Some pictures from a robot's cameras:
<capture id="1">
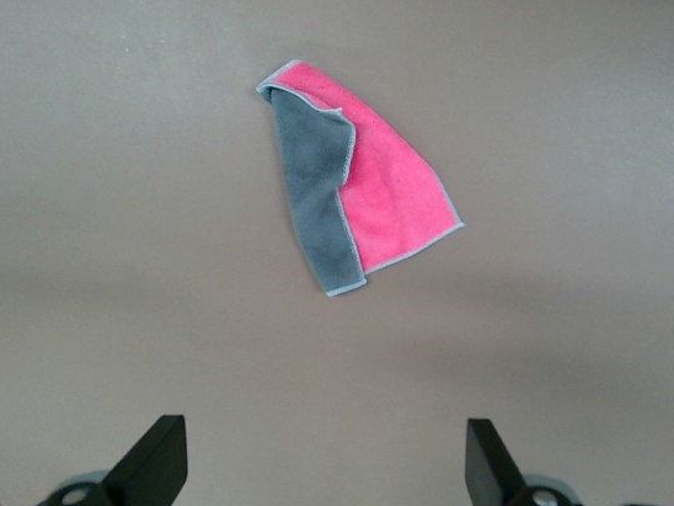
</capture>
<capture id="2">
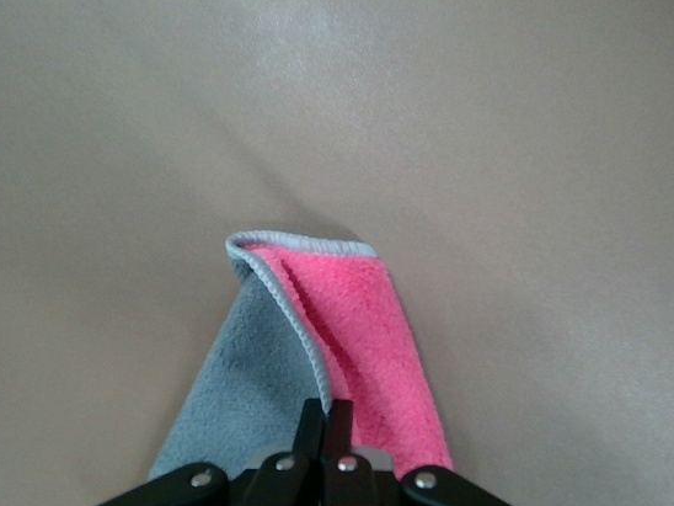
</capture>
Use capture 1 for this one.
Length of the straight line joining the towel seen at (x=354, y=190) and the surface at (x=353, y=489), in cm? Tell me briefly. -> Looks like 36.9 centimeters.
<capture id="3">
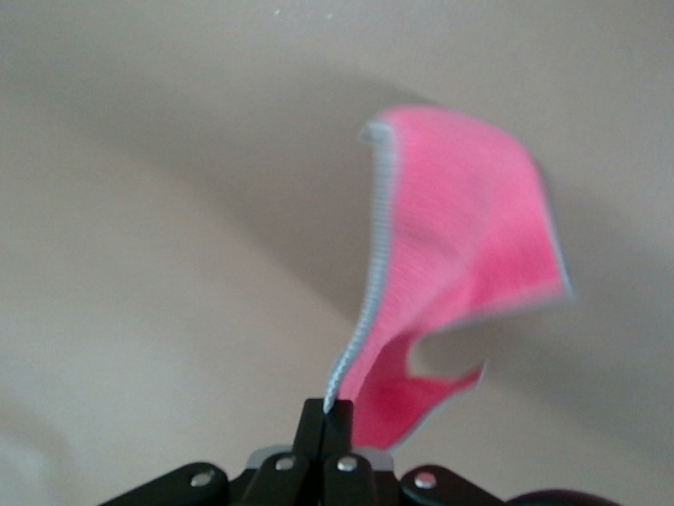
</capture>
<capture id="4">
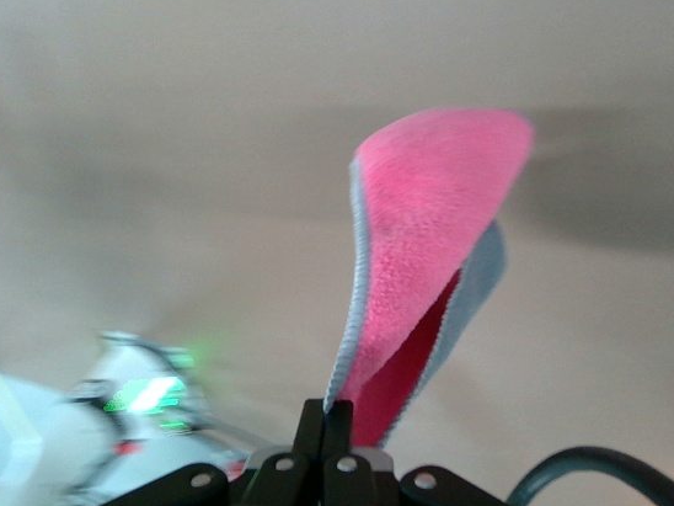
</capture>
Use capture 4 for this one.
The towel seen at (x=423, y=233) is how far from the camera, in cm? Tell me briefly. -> Approximately 17.8 centimeters.
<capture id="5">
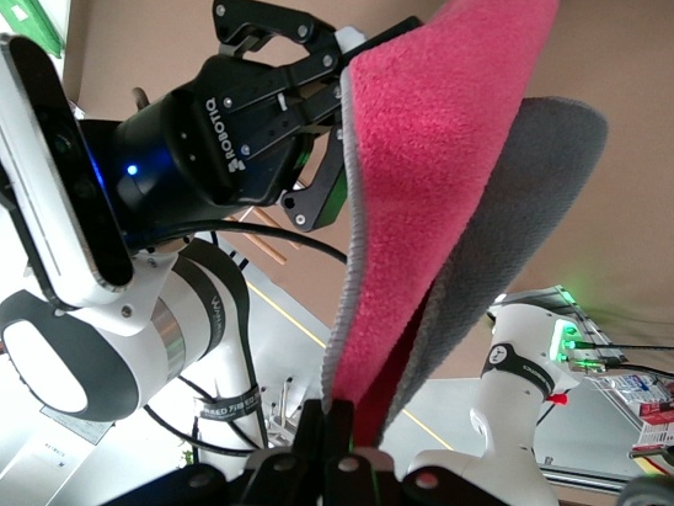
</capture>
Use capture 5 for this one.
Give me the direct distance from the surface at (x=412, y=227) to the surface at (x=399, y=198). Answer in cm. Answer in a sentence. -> They're about 1.1 centimeters apart.
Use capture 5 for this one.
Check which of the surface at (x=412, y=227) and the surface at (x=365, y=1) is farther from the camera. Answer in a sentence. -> The farther one is the surface at (x=365, y=1).
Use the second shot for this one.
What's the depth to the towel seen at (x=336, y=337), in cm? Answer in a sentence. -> The depth is 16.9 centimeters.
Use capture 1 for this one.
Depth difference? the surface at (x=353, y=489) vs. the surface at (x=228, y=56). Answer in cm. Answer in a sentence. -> Depth difference is 8.6 centimeters.
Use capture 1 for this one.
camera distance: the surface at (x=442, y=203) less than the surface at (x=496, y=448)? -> no
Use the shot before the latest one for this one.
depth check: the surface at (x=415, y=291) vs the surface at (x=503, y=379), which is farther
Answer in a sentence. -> The surface at (x=503, y=379), it's more distant.
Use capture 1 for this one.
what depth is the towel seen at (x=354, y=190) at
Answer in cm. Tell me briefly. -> 51.6 centimeters or so.
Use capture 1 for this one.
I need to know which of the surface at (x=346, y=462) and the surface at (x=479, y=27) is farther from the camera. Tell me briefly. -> the surface at (x=346, y=462)
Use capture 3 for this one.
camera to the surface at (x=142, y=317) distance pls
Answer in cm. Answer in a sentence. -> I'd estimate 45.8 centimeters.
